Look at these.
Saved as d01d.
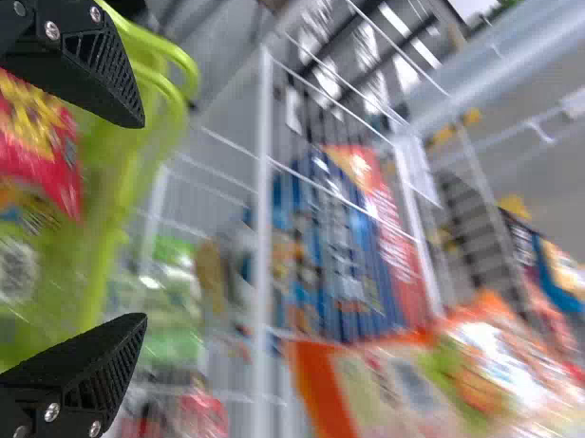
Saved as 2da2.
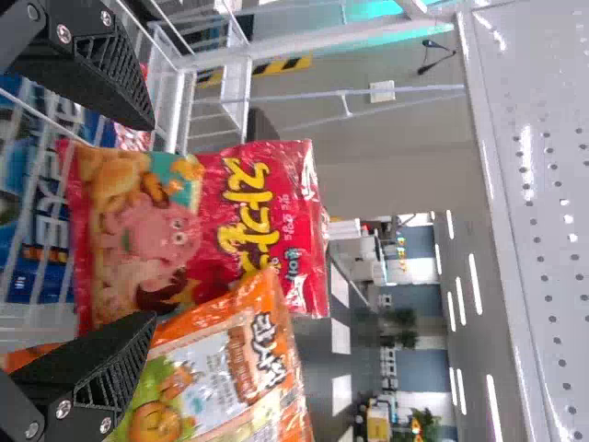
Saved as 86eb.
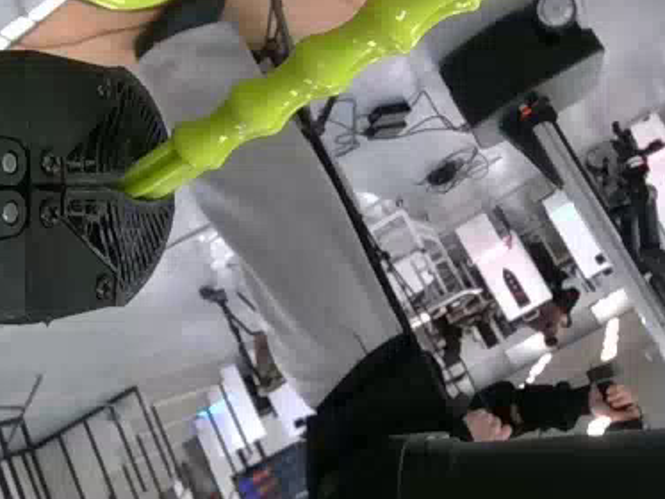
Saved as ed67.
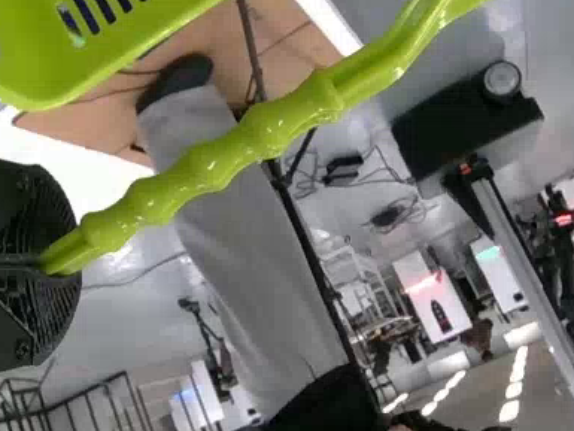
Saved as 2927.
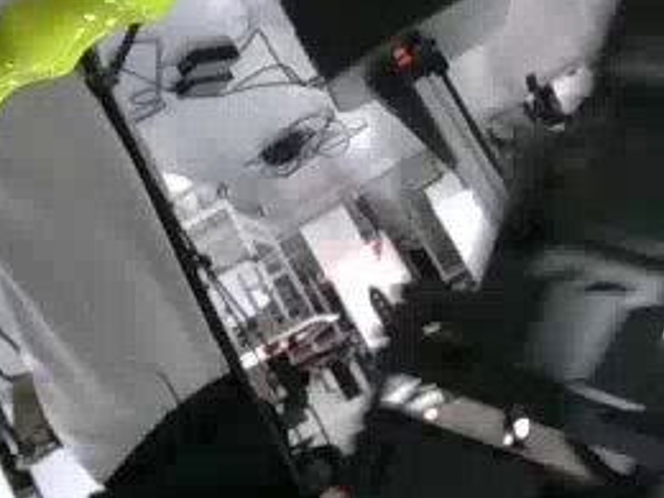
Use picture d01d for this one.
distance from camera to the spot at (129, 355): 138 millimeters.
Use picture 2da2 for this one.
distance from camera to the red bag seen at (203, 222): 308 millimeters.
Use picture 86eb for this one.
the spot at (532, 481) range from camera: 289 millimeters.
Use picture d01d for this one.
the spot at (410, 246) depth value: 478 millimeters.
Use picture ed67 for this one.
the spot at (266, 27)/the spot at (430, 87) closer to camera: The spot at (266, 27).
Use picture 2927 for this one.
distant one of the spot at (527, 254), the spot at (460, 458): The spot at (460, 458).
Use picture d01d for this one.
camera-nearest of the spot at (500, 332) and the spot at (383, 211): The spot at (500, 332).
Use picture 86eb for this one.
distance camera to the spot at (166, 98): 1499 millimeters.
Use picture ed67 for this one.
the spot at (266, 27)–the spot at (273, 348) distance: 780 millimeters.
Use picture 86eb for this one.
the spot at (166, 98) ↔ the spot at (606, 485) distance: 1368 millimeters.
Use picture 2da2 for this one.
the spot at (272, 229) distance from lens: 320 millimeters.
